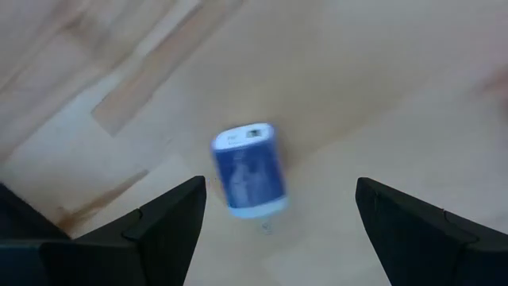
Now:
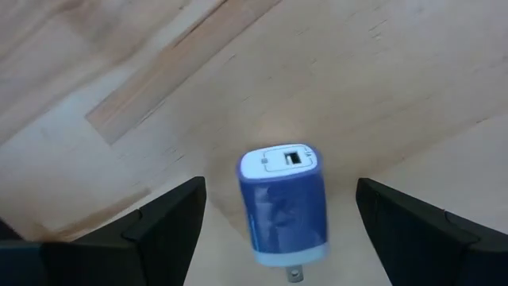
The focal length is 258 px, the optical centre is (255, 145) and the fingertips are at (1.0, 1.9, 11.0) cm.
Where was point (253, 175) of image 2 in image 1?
[221, 147]
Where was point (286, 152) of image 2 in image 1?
[249, 130]
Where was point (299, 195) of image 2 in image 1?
[258, 159]
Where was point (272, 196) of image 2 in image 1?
[237, 162]
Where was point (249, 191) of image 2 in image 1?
[220, 160]
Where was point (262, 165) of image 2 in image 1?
[229, 140]
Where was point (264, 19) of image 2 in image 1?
[232, 18]
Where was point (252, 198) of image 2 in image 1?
[222, 164]
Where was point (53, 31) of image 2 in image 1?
[60, 46]
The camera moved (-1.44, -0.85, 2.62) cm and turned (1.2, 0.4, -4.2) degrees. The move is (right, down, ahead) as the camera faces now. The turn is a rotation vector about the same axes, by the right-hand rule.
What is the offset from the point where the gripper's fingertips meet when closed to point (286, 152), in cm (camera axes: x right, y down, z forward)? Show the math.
Same point in image 1: (249, 130)
Lens distortion: small
With the camera's turn undone = (249, 130) rotated by (-1.2, -0.4, 4.2) degrees = (248, 135)
Disparity in x = 248 - 286 = -38 px
Pixels from centre = 248 - 255 = -7 px
Depth = (focal length * move right - pixels from centre * move ahead) / disparity = (258 * (-1.44) - (-7) * 2.62) / (-38) = (-371.52 - (-18.34)) / (-38) = -353.18 / (-38) = 9.3 cm
Right of the camera = (x - centre x) * depth / focal length = (286 - 255) * 9.3 / 258 = 1.1 cm
Down from the camera = (y - centre y) * depth / focal length = (152 - 145) * 9.3 / 258 = 0.3 cm
From the fingertips = (right, down, depth) - fingertips = (1.1, 0.3, 9.3) - (1.0, 1.9, 11.0) = (0.1, -1.6, -1.7) cm
Between the fingers? no
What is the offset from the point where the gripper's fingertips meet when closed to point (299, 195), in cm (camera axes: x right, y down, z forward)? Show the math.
Same point in image 1: (258, 159)
Lens distortion: small
With the camera's turn undone = (258, 159) rotated by (-1.2, -0.4, 4.2) degrees = (255, 165)
Disparity in x = 255 - 299 = -44 px
Pixels from centre = 255 - 255 = 0 px
Depth = (focal length * move right - pixels from centre * move ahead) / disparity = (258 * (-1.44) - 0 * 2.62) / (-44) = (-371.52 - 0) / (-44) = -371.52 / (-44) = 8.4 cm
Right of the camera = (x - centre x) * depth / focal length = (299 - 255) * 8.4 / 258 = 1.4 cm
Down from the camera = (y - centre y) * depth / focal length = (195 - 145) * 8.4 / 258 = 1.6 cm
From the fingertips = (right, down, depth) - fingertips = (1.4, 1.6, 8.4) - (1.0, 1.9, 11.0) = (0.4, -0.3, -2.6) cm
Between the fingers? maybe
